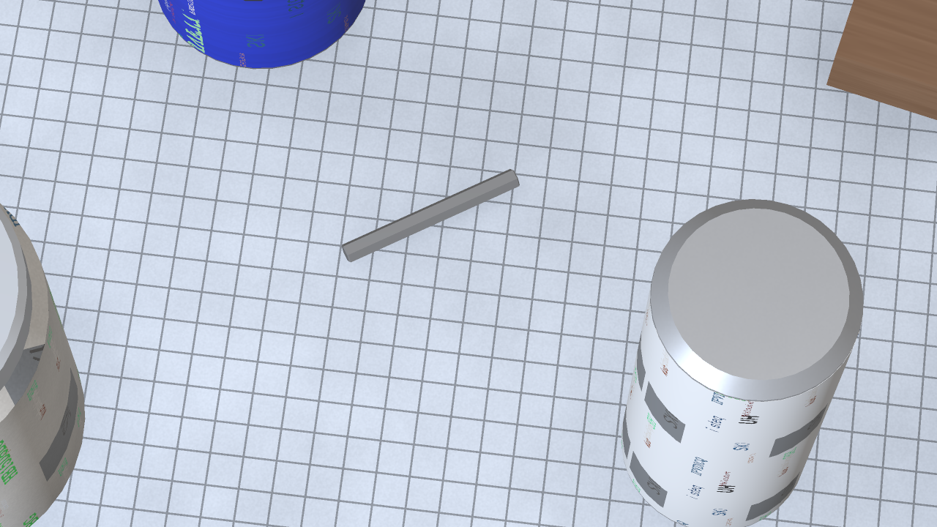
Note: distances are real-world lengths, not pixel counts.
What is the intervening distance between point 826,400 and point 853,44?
0.155 meters

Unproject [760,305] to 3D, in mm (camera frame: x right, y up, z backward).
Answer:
(72, -10, -776)

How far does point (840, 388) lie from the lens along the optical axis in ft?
2.986

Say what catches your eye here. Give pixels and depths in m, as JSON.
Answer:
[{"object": "can", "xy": [738, 361], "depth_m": 0.771}]

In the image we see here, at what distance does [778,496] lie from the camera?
0.876 metres

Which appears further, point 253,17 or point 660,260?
point 253,17

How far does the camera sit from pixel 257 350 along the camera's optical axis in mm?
912

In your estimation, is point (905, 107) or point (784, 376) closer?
point (784, 376)

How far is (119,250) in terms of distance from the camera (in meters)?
0.922

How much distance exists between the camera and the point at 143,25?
0.946 m

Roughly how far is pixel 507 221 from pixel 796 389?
17.4 centimetres

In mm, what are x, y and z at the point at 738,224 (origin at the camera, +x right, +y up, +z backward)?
(67, 10, -784)

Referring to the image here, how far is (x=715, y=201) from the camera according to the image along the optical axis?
92.9 centimetres

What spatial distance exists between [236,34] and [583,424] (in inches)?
5.96

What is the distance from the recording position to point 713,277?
2.555 ft

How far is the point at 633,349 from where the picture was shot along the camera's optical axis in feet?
2.996

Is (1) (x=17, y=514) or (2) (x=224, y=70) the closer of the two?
(1) (x=17, y=514)

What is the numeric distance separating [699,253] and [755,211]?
0.018 m
